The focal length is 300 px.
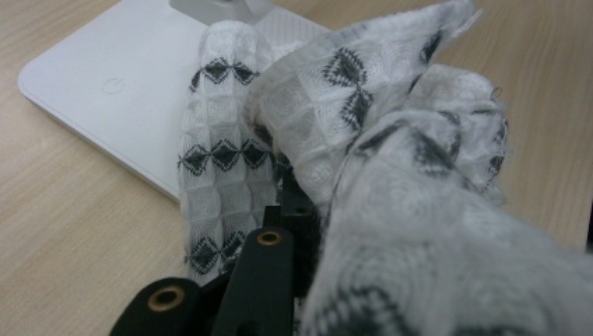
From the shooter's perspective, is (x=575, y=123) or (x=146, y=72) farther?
(x=575, y=123)

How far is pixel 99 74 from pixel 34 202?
0.206ft

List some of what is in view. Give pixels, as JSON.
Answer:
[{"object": "cloth", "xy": [362, 161]}]

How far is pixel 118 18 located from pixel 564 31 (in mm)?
293

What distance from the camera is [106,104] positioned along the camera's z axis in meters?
0.135

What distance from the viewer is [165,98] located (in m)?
0.139

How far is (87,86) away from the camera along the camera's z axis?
0.139m

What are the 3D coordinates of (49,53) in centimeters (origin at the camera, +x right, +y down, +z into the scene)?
(-11.9, -5.5, 14.5)

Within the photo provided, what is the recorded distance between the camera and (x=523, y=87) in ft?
0.602

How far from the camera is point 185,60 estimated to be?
15.0cm

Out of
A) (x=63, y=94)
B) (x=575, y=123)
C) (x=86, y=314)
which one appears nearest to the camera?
(x=86, y=314)

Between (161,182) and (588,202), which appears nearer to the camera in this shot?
(161,182)

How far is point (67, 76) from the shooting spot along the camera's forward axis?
0.461ft

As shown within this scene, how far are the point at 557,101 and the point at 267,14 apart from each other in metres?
0.178

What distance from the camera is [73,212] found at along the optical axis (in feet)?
0.405

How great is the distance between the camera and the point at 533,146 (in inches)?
6.36

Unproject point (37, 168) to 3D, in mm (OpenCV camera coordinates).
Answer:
(-113, 0, 131)

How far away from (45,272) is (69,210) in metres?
0.024
